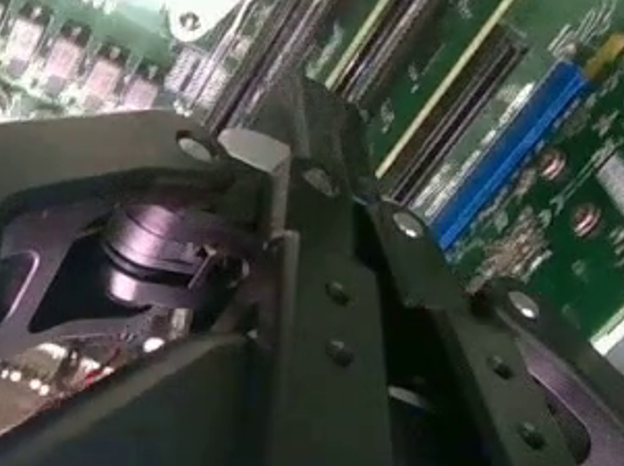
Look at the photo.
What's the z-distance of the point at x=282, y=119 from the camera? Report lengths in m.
The camera is 0.153 m from the point at x=282, y=119.

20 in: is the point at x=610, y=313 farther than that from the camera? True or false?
false

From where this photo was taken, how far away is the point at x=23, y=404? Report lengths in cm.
22.8 cm.

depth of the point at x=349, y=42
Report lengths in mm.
That's 195 mm.

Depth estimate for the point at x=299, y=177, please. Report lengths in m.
Around 0.125 m.

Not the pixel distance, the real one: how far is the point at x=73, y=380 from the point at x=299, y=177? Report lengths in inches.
My estimate is 5.5 in.

